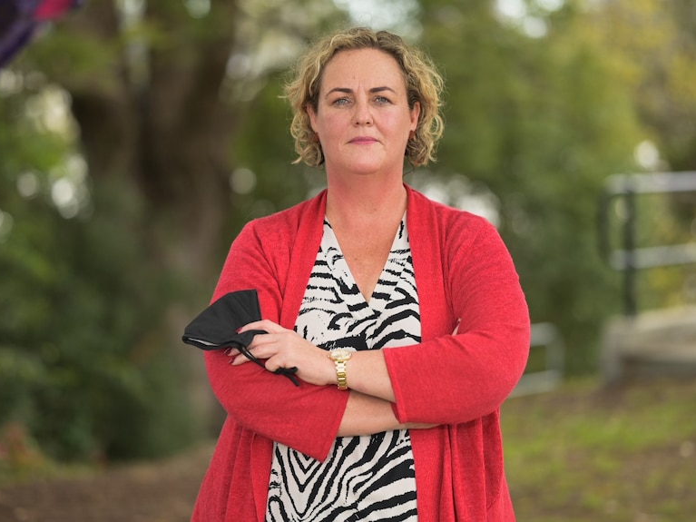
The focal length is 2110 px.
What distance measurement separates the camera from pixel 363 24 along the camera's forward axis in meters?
5.02

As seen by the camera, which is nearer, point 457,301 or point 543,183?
point 457,301

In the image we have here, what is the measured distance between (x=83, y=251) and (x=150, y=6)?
2466mm

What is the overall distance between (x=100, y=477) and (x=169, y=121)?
10420mm

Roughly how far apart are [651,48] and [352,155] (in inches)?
1197

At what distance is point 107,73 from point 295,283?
11783 millimetres

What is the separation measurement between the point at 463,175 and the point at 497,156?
101cm

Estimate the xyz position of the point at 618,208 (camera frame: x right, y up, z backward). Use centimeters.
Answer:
(429, 84, -3348)

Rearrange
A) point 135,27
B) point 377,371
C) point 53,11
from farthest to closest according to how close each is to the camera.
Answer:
1. point 135,27
2. point 53,11
3. point 377,371

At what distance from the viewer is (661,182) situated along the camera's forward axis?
1727 centimetres

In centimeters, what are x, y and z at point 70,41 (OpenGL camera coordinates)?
(-182, 144, -1381)

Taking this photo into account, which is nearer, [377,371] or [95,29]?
[377,371]

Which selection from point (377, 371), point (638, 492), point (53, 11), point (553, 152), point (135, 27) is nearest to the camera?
point (377, 371)

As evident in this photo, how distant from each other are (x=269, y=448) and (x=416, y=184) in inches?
1161

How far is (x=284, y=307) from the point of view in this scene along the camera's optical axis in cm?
454

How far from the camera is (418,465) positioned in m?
4.35

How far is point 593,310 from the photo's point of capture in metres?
40.5

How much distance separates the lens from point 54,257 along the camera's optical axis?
1906 cm

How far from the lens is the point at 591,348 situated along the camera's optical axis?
4092 centimetres

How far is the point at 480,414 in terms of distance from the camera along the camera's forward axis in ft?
14.0

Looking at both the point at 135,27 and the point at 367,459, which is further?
the point at 135,27

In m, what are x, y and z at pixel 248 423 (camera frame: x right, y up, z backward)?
(-0.21, -0.33, -4.34)

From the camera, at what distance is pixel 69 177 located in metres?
20.8
